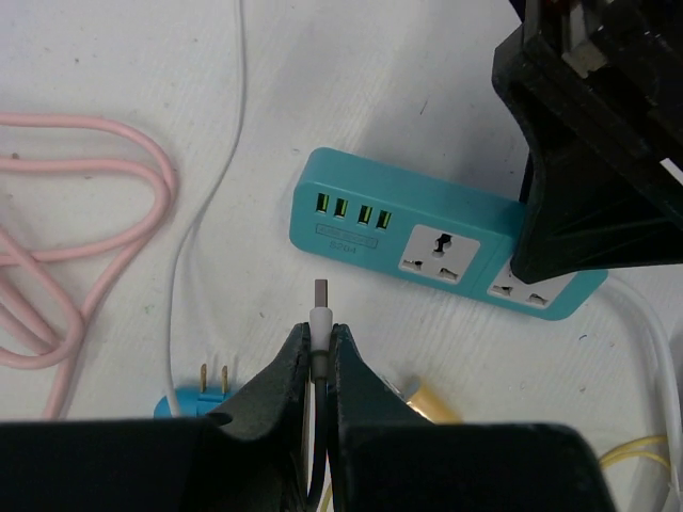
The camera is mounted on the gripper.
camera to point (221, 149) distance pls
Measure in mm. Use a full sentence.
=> Point (221, 149) is at a depth of 252 millimeters.
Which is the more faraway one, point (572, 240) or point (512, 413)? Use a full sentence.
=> In terms of distance to the camera, between point (572, 240) and point (512, 413) the larger belongs to point (512, 413).
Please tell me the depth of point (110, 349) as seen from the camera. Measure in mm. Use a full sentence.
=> Point (110, 349) sits 250 millimeters from the camera.
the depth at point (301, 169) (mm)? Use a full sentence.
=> The camera sees point (301, 169) at a depth of 251 millimeters.
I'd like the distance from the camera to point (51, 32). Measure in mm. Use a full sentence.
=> Point (51, 32) is at a depth of 254 millimeters.
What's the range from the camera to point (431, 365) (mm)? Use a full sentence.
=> The z-distance from the camera to point (431, 365) is 247 millimeters.
